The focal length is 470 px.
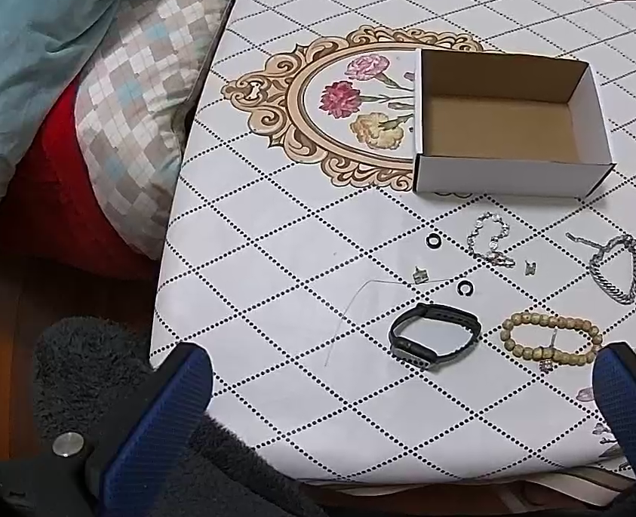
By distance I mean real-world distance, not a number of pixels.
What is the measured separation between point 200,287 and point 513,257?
290mm

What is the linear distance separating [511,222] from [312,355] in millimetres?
218

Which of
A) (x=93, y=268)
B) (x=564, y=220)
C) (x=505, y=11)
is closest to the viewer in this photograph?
(x=564, y=220)

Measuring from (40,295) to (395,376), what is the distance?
0.933 m

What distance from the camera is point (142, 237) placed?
548mm

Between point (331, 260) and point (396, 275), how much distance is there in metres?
0.060

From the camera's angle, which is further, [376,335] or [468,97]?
[468,97]

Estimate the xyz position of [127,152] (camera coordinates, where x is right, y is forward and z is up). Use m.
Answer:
(-0.213, 0.472, 0.110)

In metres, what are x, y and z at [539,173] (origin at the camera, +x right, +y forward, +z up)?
(0.192, 0.366, 0.072)

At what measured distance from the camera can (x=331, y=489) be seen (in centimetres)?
39.0

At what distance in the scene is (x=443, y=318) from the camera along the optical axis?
0.384m

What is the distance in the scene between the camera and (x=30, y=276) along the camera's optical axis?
978 mm

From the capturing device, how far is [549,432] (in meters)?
0.343

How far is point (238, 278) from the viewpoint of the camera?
423mm

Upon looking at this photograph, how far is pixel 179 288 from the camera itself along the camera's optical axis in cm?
42.8

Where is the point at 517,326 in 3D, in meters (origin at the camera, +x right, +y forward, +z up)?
(0.171, 0.375, -0.062)

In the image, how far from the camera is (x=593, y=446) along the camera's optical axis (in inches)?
13.05

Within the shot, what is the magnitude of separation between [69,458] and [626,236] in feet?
1.520

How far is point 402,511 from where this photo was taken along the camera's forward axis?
396 millimetres

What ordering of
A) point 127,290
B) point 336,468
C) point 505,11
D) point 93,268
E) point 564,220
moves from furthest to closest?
point 127,290, point 93,268, point 505,11, point 564,220, point 336,468

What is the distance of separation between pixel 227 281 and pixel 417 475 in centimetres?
24.0

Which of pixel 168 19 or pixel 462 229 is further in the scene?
pixel 168 19

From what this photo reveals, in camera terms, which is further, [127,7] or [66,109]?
[127,7]
